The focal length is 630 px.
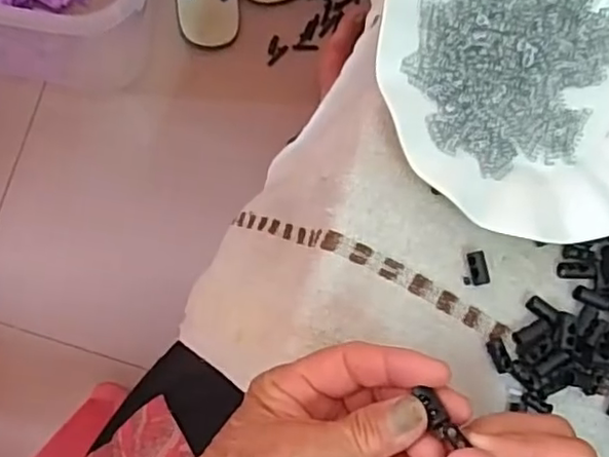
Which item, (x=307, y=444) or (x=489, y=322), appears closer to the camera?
(x=307, y=444)

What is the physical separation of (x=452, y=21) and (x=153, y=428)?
29.5 cm

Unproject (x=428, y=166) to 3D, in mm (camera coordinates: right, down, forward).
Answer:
(63, -29, 326)

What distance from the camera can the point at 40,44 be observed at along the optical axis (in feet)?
2.557

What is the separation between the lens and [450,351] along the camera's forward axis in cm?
33.8

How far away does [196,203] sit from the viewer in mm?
856

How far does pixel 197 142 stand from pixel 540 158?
573 mm

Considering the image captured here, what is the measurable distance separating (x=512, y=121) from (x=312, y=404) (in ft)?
0.617

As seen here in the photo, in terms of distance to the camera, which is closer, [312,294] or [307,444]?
[307,444]

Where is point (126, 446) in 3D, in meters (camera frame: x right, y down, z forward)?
(-0.115, 0.142, 0.391)

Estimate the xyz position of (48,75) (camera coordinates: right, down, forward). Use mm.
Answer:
(-314, -182, 792)

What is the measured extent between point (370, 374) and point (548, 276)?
0.136 meters

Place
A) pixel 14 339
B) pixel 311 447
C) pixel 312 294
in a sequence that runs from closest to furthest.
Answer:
pixel 311 447
pixel 312 294
pixel 14 339

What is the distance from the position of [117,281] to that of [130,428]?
0.456 m

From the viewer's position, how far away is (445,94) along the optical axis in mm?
341

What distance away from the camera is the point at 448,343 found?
0.338 meters

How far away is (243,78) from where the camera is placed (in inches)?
33.63

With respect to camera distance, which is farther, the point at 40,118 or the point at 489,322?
the point at 40,118

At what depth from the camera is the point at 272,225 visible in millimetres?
419

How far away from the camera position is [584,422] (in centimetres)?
34.0

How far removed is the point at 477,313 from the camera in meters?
0.341

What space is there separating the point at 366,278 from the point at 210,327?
13.2 centimetres

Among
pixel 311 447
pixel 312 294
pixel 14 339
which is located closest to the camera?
pixel 311 447
